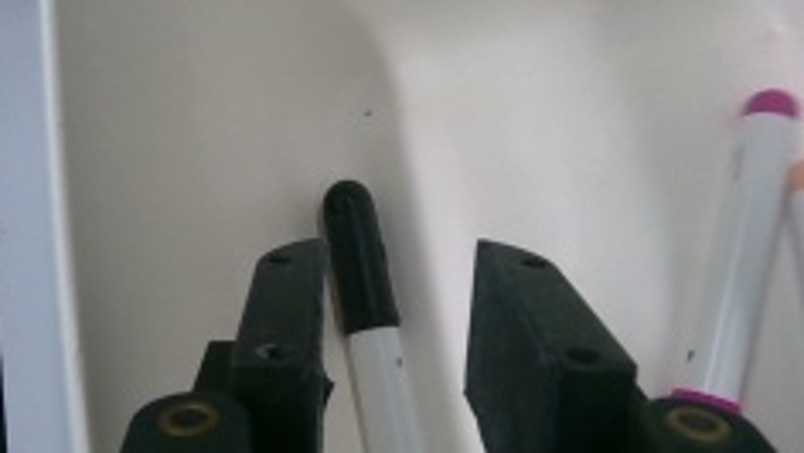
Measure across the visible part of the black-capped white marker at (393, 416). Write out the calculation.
Physical size ~ 1.6 cm
Edge pixels: (358, 424), (414, 413)
Size in the image = sqrt((414 - 358)**2 + (424 - 413)**2) = 57 px
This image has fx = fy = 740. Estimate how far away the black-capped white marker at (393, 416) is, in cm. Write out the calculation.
Distance = focal length * physical size / size in the image = 740 * 1.6 / 57 = 20.8 cm
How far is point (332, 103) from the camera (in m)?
0.227
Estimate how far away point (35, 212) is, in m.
0.262
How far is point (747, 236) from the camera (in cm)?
19.5
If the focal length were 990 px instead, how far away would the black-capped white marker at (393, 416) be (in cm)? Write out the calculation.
Distance = focal length * physical size / size in the image = 990 * 1.6 / 57 = 27.8 cm
